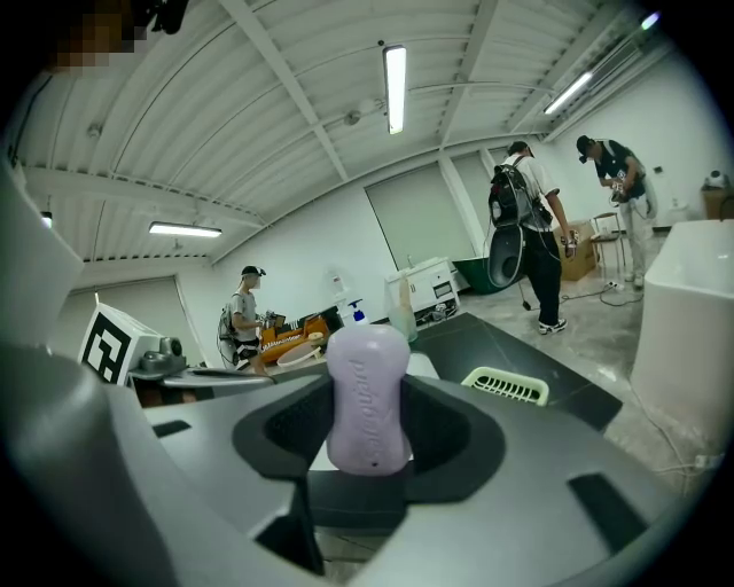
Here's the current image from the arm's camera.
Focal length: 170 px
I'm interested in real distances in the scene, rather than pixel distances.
The distance of point (365, 281) from point (212, 328) is about 3.32m.
Between point (436, 300) and point (286, 212), the one closer to the camera is point (436, 300).
The range from the camera to point (256, 236) is 3.16m.
The camera is separated from point (395, 217) by 2.94m.
